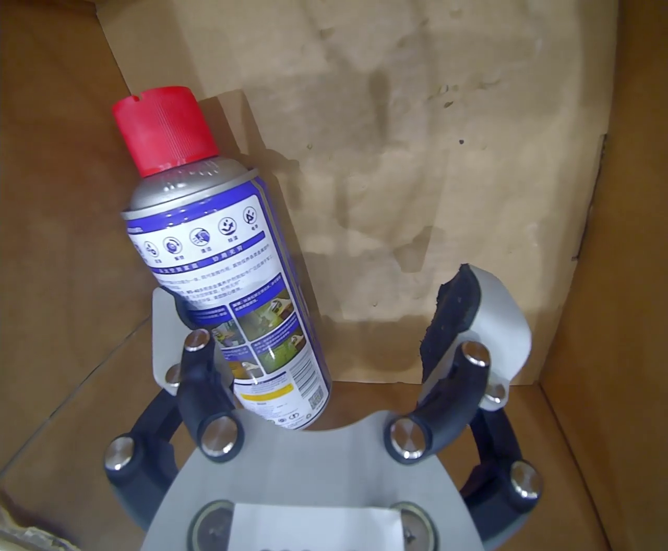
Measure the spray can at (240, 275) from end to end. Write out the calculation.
Real span ≈ 17.9 cm
Edges: (122, 99), (325, 403)
Apparent span = √((325 − 122)² + (403 − 99)²) = 366 px
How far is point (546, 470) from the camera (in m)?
0.14
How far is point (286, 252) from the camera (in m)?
0.13
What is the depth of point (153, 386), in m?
0.12
